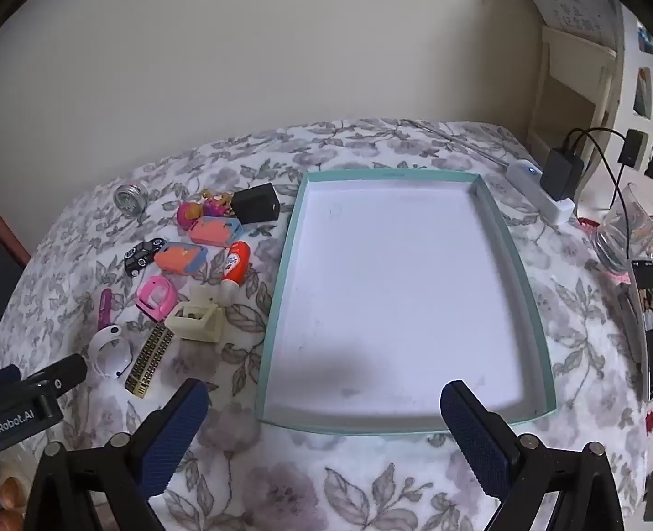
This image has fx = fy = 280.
From where the picture was taken, point (536,421) is about 15.7 cm away.
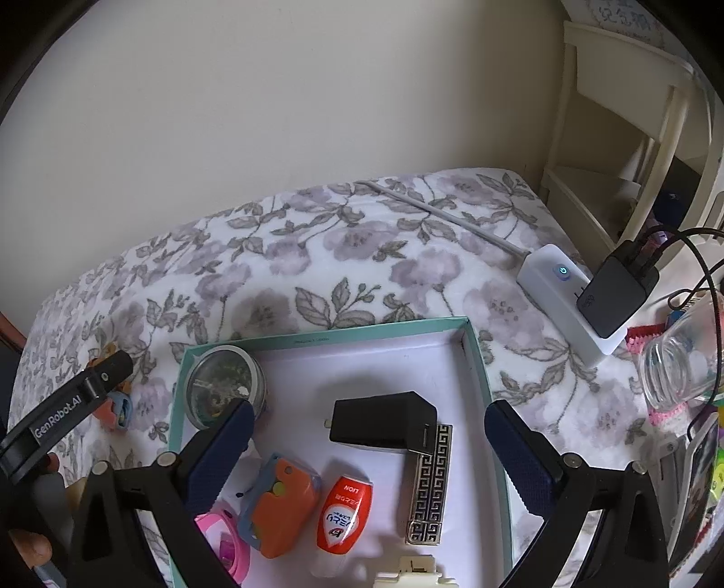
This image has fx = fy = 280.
From where the picture was taken, point (421,110) is about 29.1 cm away.
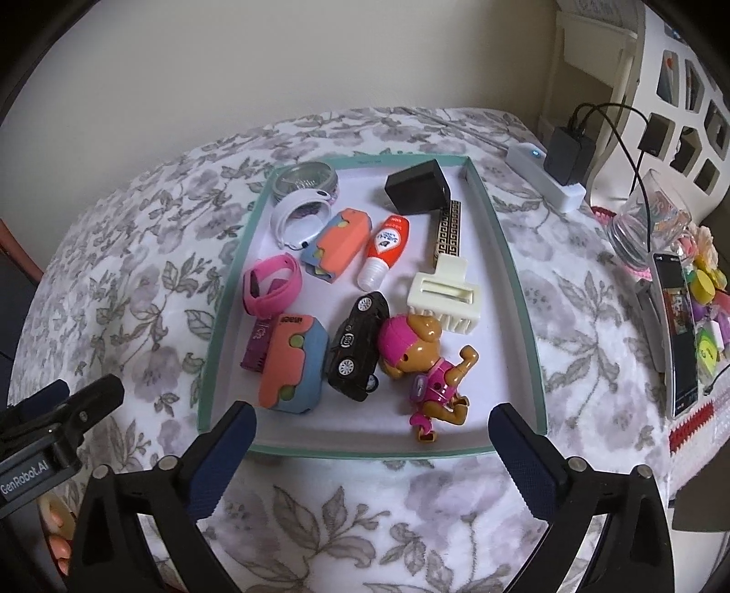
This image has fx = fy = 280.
From where the picture was taken, point (228,523) is about 15.1 cm away.
